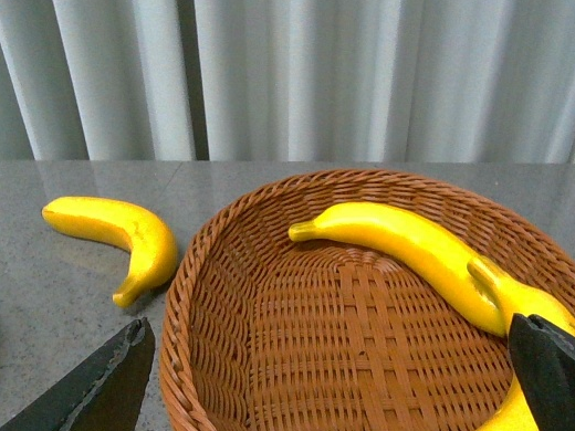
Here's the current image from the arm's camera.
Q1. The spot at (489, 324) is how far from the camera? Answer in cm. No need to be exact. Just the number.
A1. 29

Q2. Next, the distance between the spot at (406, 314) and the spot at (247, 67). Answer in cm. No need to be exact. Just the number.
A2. 42

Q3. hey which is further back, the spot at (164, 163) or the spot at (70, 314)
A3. spot at (164, 163)

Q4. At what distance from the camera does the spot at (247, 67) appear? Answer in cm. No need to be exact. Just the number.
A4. 60

